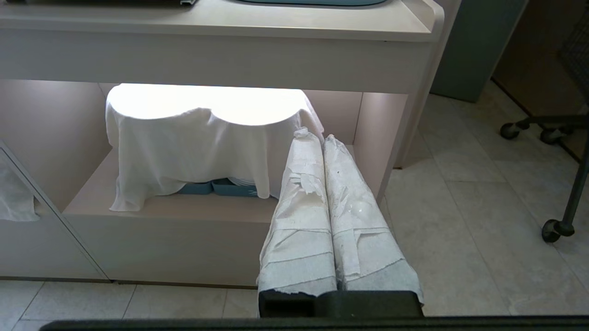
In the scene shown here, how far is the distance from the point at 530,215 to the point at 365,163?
1.043m

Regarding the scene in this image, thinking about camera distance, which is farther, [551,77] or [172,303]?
[551,77]

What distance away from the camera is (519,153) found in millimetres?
1669

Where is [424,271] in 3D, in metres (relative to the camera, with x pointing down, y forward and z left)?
(0.409, 1.147, -0.499)

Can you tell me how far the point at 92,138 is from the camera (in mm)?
922

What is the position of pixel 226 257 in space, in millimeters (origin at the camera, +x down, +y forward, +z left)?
(291, 942, 221)

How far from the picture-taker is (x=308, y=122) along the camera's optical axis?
2.589 ft

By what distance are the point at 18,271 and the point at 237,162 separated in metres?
0.937

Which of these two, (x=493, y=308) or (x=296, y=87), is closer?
(x=296, y=87)

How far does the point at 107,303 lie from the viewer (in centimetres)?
104.4

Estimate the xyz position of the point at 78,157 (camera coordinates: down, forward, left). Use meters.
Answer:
(-0.023, 0.865, 0.636)

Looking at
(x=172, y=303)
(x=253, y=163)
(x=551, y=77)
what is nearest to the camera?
(x=253, y=163)

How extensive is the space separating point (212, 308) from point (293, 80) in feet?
2.897

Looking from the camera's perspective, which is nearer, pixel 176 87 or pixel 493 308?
pixel 176 87

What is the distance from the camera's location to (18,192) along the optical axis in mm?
808

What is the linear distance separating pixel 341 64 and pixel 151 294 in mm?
1042

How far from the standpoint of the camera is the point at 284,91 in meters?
0.802

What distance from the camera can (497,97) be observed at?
207.3 centimetres

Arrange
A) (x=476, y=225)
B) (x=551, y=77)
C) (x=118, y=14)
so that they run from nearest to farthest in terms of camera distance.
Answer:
(x=118, y=14), (x=476, y=225), (x=551, y=77)

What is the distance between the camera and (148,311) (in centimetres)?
103.1

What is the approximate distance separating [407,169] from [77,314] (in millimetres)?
1504

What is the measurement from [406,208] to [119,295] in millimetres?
1213

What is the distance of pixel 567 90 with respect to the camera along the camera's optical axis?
1.714 m
